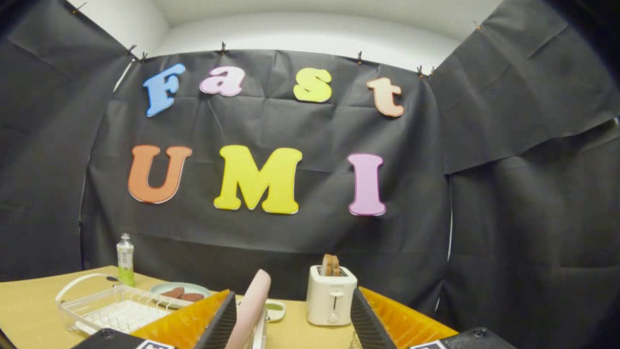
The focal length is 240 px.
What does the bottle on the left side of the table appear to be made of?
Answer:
It appears to be made of clear plastic.
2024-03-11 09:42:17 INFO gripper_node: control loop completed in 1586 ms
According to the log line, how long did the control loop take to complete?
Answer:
1586 ms
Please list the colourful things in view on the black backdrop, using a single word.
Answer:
Letters
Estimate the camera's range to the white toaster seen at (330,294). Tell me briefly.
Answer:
That's 52 cm.
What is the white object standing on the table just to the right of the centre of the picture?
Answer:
A toaster
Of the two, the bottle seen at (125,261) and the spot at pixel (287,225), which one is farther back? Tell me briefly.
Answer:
It would be the spot at pixel (287,225).
